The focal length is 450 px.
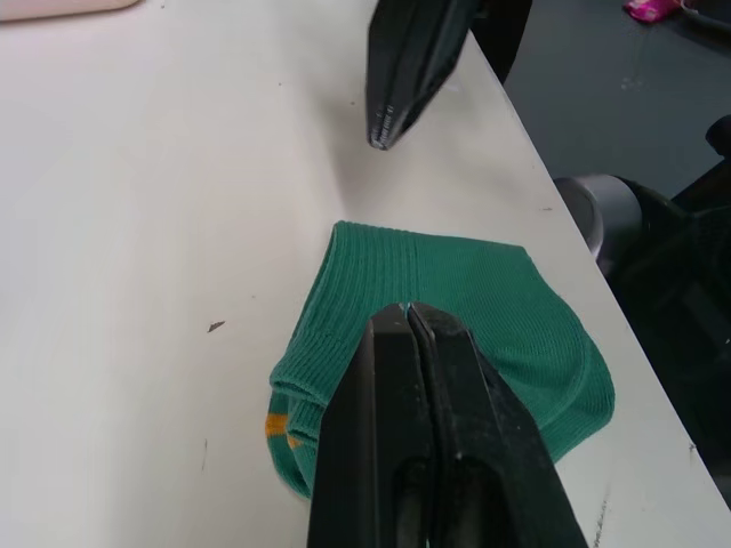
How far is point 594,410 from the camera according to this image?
13.5 centimetres

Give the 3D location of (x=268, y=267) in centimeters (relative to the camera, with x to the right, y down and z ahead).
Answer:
(-4.3, -0.2, 19.6)

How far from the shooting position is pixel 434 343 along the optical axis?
0.240 ft

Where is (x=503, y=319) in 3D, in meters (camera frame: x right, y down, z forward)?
(0.046, 0.016, 0.152)

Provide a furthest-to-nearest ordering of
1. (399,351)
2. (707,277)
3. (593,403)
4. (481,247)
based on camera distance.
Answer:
(707,277) → (481,247) → (593,403) → (399,351)

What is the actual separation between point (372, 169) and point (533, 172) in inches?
3.22

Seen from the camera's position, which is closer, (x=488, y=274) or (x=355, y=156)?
(x=488, y=274)

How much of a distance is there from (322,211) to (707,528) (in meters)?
0.184

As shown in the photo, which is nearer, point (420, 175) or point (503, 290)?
point (503, 290)

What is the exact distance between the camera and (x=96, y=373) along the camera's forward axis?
173mm

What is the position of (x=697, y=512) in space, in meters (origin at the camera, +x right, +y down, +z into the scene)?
(0.106, 0.077, 0.141)

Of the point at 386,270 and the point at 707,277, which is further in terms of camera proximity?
the point at 707,277

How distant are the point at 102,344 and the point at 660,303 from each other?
329 millimetres

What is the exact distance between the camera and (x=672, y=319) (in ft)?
0.950

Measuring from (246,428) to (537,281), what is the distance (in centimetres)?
11.8

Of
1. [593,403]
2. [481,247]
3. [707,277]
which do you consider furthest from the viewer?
[707,277]

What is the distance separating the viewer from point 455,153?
9.25 inches

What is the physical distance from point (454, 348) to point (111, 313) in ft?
0.553

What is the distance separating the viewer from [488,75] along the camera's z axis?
27.2 centimetres

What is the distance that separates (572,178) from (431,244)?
26.2 cm

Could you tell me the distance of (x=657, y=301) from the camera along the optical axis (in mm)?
303

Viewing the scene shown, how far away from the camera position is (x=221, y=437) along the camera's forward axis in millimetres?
156

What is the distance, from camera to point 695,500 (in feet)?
0.470
